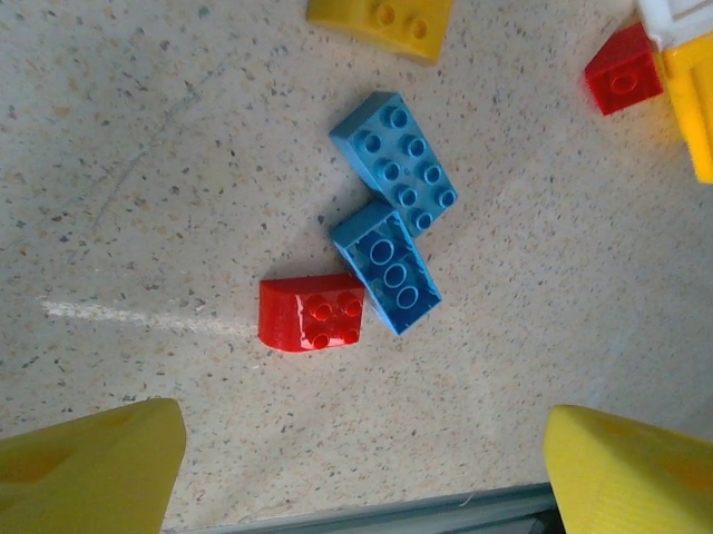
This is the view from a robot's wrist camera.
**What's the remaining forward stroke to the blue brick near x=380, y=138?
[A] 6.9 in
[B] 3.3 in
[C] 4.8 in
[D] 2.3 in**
[C] 4.8 in

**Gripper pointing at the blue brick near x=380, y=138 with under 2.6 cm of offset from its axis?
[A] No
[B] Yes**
[A] No

